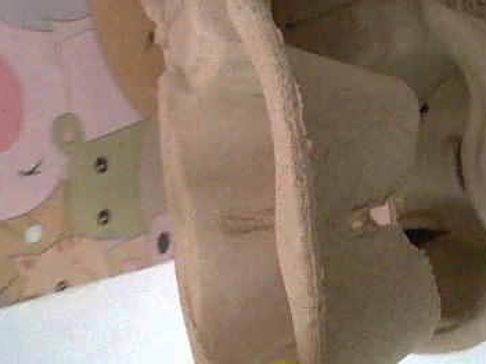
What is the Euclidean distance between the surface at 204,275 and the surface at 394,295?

0.059 meters

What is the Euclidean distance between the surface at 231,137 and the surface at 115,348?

0.284 meters

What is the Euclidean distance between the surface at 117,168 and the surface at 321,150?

0.100 meters

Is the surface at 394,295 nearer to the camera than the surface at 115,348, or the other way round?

the surface at 394,295

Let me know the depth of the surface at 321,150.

0.110 meters

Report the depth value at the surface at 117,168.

0.191 meters

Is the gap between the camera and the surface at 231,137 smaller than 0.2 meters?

yes

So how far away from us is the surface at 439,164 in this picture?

0.179 meters

